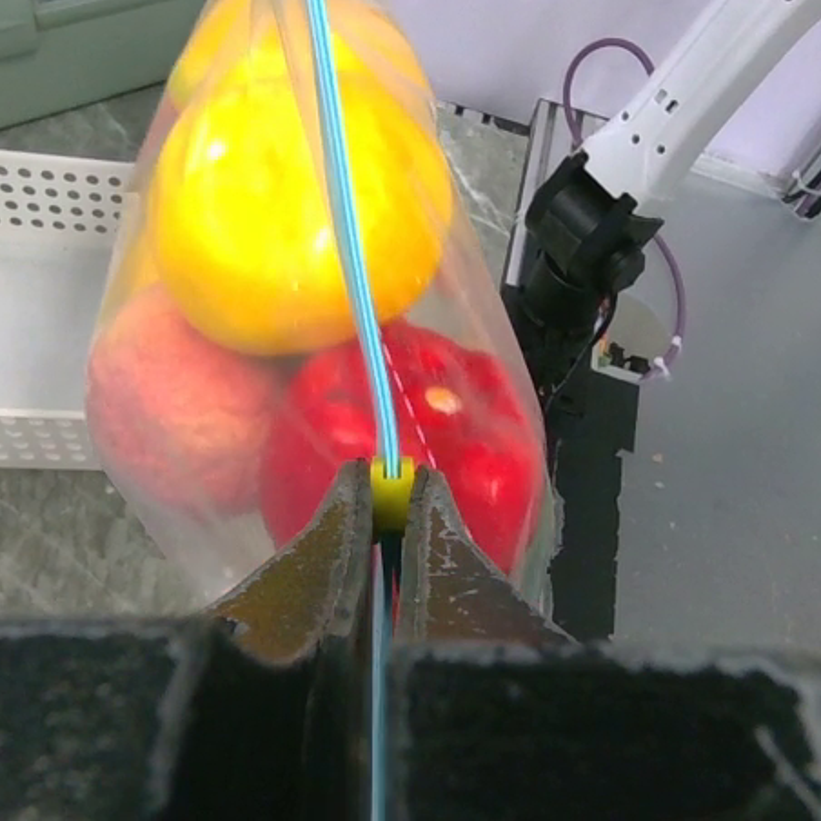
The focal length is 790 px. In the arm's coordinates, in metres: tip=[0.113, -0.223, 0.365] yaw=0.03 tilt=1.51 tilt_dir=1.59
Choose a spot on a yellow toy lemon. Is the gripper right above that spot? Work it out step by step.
Yellow toy lemon: at (246, 253)
Where the gripper would land: (297, 790)
Gap right in the image ~ -0.036 m
Gap up in the image ~ 0.051 m
Image right, in the arm's axes = (cos(yaw), sin(yaw)) = (cos(0.03), sin(0.03)) = (1.000, 0.030)
Image up, in the arm's axes = (-sin(yaw), cos(yaw)) = (-0.030, 1.000)
Move = gap right * image right + gap up * image up = -0.036 * (1.000, 0.030) + 0.051 * (-0.030, 1.000) = (-0.038, 0.050) m
New position = tip + move = (0.113, -0.223) + (-0.038, 0.050) = (0.075, -0.173) m
Length of the move = sqrt((-0.038)**2 + 0.050**2) = 0.063 m
Lined up (within 0.02 m)? 0.063 >= 0.02, so no
